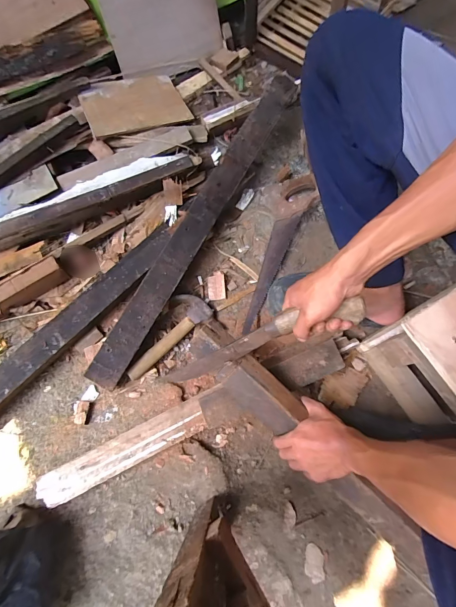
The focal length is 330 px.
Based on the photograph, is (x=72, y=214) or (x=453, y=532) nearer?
(x=453, y=532)

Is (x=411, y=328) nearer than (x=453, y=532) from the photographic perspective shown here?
No

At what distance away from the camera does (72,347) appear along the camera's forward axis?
70.0cm

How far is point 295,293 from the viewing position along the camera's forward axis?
0.434 meters

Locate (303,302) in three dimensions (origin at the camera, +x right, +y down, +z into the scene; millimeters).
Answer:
(96, -1, 421)

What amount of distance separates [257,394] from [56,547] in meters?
0.442

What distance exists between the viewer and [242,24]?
3.412 ft

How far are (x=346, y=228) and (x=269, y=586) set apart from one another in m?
0.620

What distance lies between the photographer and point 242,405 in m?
0.582

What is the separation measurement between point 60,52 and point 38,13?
0.298 feet

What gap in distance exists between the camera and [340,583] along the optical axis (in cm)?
56.4

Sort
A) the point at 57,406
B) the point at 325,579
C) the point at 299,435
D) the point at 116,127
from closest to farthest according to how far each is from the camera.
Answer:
the point at 299,435
the point at 325,579
the point at 57,406
the point at 116,127

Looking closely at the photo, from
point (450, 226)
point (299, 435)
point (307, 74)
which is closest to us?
point (450, 226)

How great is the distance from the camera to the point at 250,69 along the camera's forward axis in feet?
3.254

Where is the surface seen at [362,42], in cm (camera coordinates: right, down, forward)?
(15.1, -29.5, 36.9)

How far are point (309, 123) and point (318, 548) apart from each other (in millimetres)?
704

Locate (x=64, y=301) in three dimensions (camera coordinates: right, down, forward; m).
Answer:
(-0.374, -0.004, 0.751)

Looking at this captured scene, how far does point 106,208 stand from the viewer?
0.771m

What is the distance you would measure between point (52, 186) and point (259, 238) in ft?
1.659

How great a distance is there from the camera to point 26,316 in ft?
2.442

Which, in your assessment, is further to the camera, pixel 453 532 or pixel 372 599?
pixel 372 599

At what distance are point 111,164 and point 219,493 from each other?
764mm

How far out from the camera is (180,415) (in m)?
0.622
